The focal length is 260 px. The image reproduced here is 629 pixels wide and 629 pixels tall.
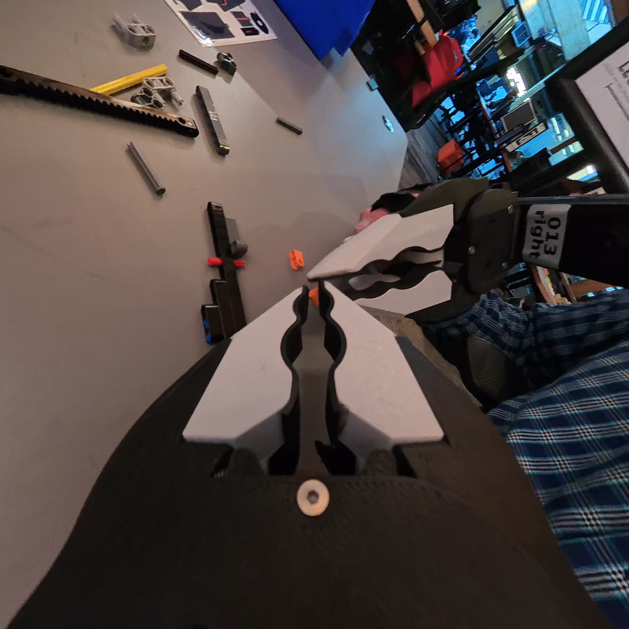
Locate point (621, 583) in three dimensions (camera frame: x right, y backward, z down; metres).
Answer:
(0.147, -0.126, 0.128)

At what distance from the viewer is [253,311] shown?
0.584ft

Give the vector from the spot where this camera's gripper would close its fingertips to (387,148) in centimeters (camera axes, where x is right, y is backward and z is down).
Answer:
(12.8, -31.4, -27.7)

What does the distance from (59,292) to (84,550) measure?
0.111m

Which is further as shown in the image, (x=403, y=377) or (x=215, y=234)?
(x=215, y=234)

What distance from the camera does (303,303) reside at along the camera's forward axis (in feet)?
0.406

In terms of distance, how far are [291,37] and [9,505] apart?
50.8 cm

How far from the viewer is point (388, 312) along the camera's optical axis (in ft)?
0.563

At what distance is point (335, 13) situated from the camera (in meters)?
0.342

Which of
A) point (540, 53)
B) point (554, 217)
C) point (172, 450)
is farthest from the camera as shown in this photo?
point (540, 53)

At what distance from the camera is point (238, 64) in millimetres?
252

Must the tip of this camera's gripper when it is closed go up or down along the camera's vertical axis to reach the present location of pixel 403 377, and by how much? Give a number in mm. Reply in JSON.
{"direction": "down", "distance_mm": 34}

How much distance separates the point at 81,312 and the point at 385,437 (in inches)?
5.38

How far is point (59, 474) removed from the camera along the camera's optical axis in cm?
9.9

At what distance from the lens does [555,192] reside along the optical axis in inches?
56.12

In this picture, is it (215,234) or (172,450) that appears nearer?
(172,450)

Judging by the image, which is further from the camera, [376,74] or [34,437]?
[376,74]

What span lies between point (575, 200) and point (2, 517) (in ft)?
0.982

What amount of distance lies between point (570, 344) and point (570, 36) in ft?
22.988

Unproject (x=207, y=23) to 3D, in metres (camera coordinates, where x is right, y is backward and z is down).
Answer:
(-0.098, -0.241, -0.266)

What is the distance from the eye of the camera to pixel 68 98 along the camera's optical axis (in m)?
0.137

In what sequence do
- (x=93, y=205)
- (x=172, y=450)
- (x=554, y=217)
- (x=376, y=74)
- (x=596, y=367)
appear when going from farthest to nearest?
1. (x=376, y=74)
2. (x=596, y=367)
3. (x=554, y=217)
4. (x=93, y=205)
5. (x=172, y=450)

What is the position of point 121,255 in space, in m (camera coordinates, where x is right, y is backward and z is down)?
(-0.099, -0.136, -0.030)

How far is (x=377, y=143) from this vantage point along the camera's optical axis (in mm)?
442

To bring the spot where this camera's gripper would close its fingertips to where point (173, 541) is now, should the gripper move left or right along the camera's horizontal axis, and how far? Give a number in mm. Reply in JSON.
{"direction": "left", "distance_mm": 23}

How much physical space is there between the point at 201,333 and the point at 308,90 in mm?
351

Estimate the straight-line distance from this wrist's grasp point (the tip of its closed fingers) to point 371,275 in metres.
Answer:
0.067
